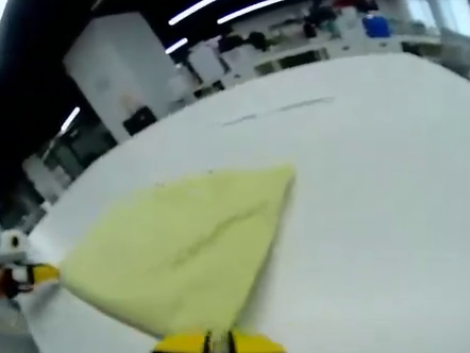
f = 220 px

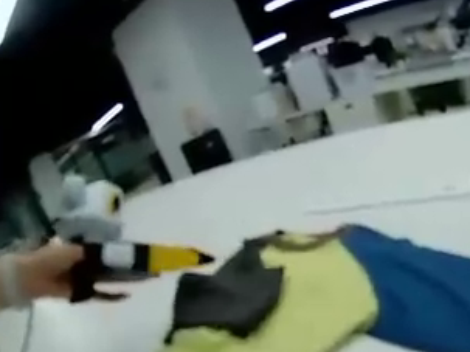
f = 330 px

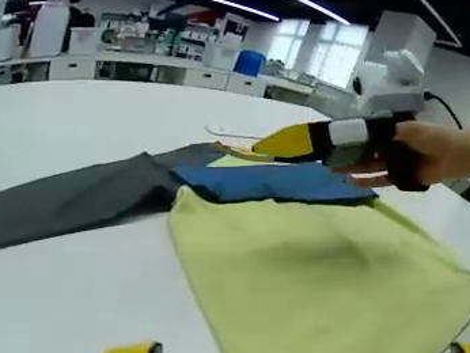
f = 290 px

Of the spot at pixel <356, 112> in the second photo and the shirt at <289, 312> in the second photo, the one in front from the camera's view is the shirt at <289, 312> in the second photo.
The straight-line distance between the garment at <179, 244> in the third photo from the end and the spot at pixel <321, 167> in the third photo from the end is 171 mm.
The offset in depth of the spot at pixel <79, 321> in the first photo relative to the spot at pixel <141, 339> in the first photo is 43 mm.
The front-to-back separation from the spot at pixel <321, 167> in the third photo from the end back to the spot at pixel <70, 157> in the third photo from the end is 4395 mm.
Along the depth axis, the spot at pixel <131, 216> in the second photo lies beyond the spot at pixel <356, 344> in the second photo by 1190 mm.
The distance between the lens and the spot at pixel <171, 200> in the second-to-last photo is 1322 mm.
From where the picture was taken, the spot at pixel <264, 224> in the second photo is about 639 mm away.
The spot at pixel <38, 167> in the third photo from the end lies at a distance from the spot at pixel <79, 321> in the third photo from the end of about 6112 mm.
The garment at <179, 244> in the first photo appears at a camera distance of 192 mm.
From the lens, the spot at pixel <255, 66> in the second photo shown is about 3503 mm away.
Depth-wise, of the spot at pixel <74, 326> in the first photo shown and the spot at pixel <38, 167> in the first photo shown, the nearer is the spot at pixel <74, 326> in the first photo shown.
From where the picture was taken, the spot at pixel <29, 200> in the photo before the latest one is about 5090 mm away.
